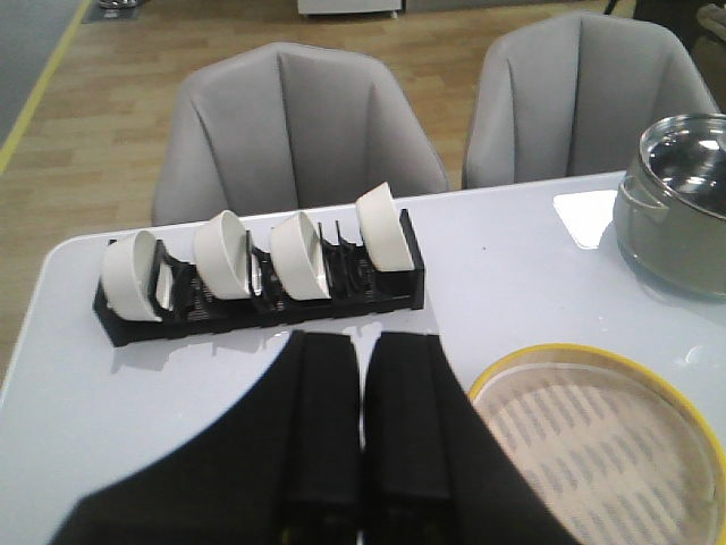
Guess how far the spot at (84, 252) is from the lens. Answer in centimeters. Tell me briefly. -> Roughly 83.0 cm.
Please report the distance between the lens and the spot at (611, 268). Answer in centimeters. Answer in a sentence. -> It's roughly 79.5 cm from the lens.
Along the viewing direction, how far away is the spot at (584, 369), in centimeters? Answer in a sentence. -> It's roughly 55.3 cm from the lens.
How far does the spot at (51, 305) lie from the point of view of this shot, in centimeters? Answer in a sentence. -> It's roughly 75.6 cm from the lens.
